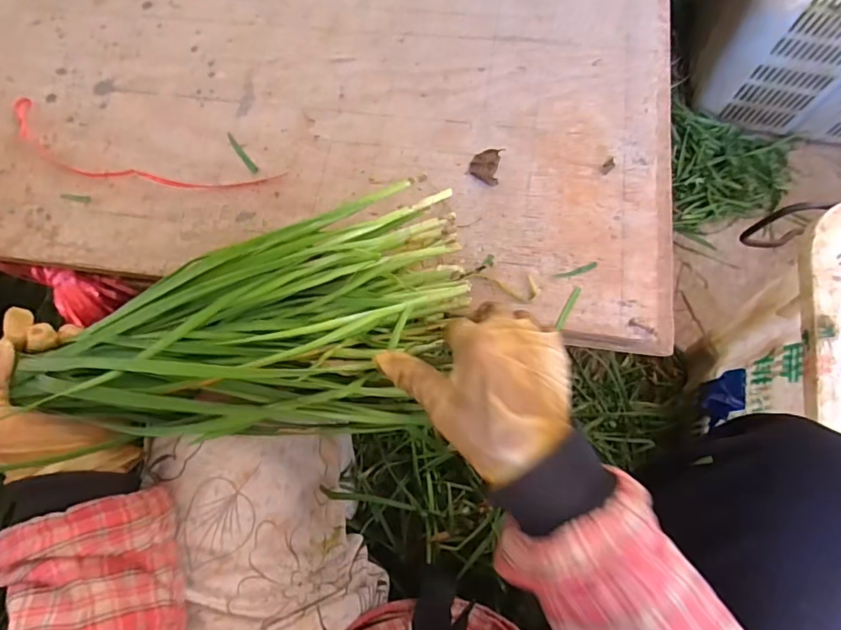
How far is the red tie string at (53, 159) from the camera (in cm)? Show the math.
Opposite edges: (13, 104), (271, 181)
Physical size ≈ 26.5 cm
Size in the image = sqrt((271 - 13)^2 + (181 - 104)^2) = 269 px
Focal length ≈ 500 px
Distance = focal length * physical size / size in the image = 500 * 26.5 / 269 = 49.3 cm
